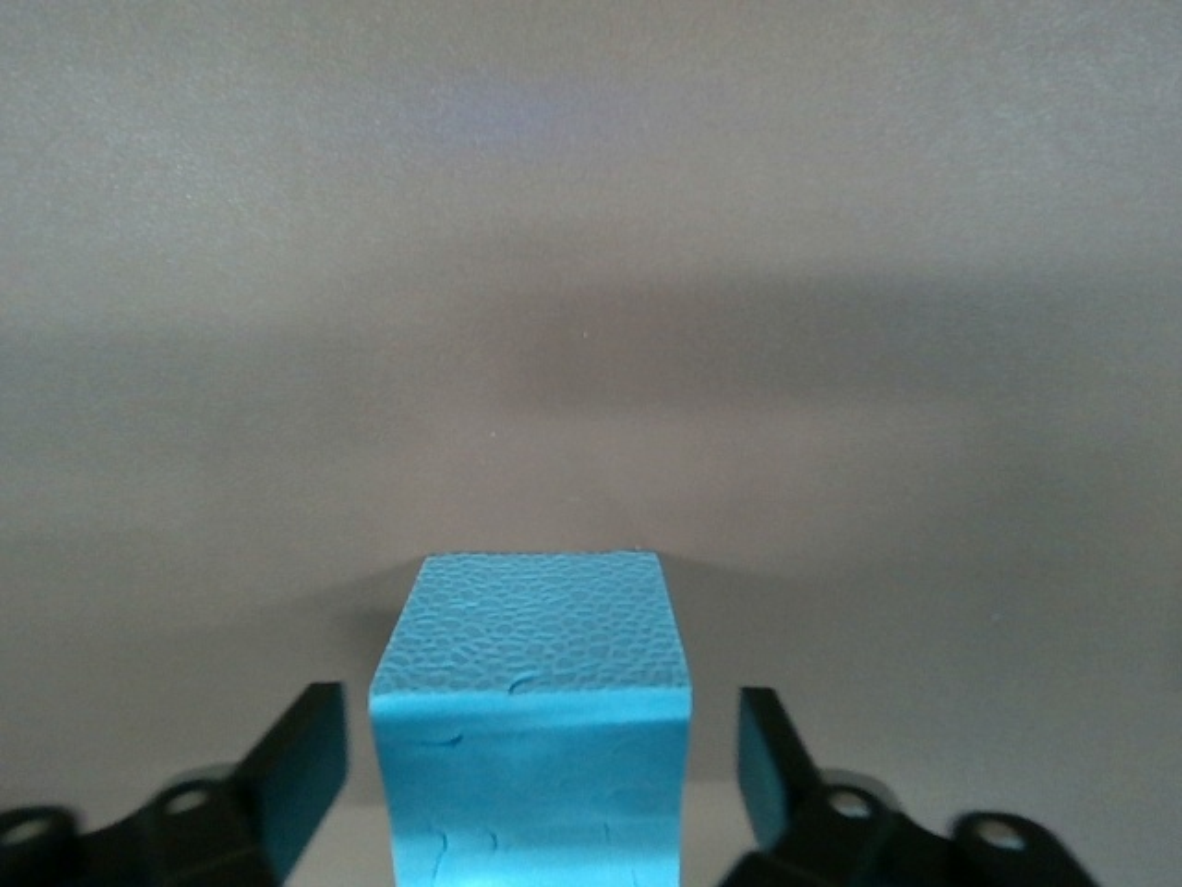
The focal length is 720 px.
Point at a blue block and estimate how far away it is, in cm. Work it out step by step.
Location: (530, 688)
Opposite edges: (372, 719), (687, 719)
Size in the image = 687 − 372 = 315 px
Real size ≈ 5.7 cm
Distance from the camera = focal length × real size / size in the image = 720 × 5.7 / 315 = 13.0 cm
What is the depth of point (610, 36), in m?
0.149
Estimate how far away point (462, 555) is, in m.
0.182
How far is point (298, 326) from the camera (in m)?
0.163
